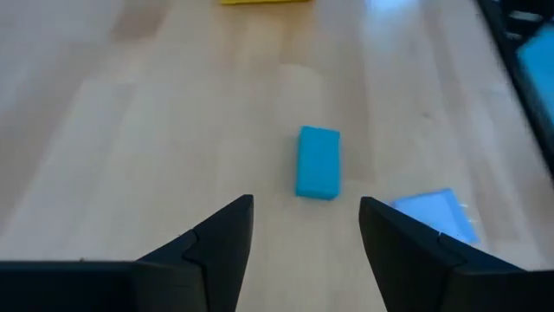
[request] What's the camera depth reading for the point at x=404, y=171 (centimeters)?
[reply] 26.1 centimetres.
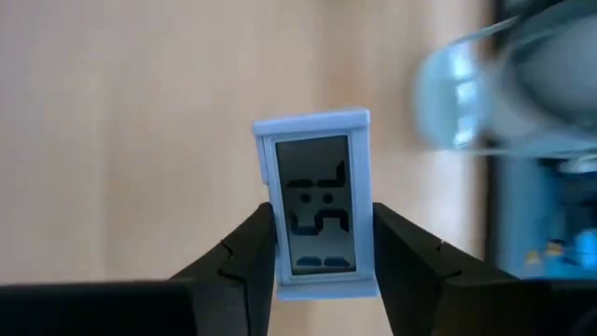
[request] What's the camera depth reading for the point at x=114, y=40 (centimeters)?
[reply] 16.5 centimetres.
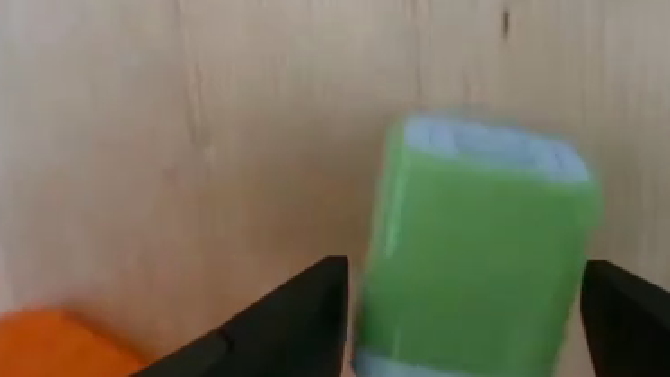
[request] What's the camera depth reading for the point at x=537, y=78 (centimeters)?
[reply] 10.0 centimetres.
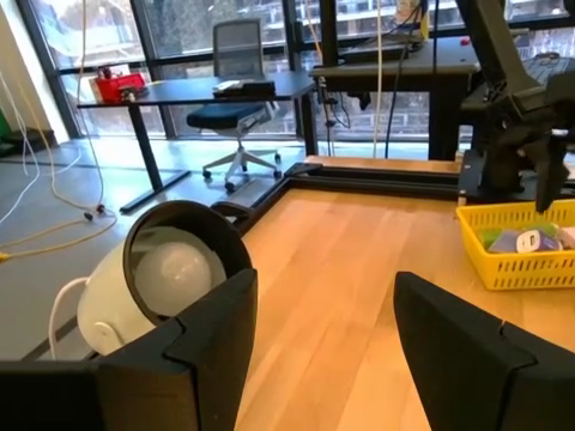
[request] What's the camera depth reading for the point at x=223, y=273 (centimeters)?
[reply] 34.3 centimetres.
